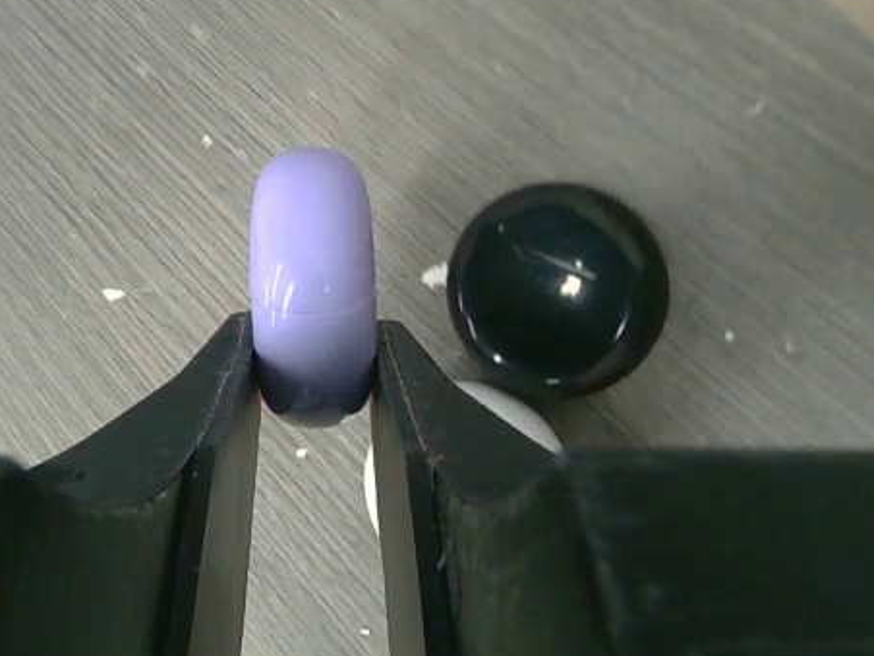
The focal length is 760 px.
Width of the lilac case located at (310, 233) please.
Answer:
1.9 centimetres.
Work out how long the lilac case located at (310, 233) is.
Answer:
4.5 centimetres.
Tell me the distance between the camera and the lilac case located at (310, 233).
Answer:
11.7 centimetres.
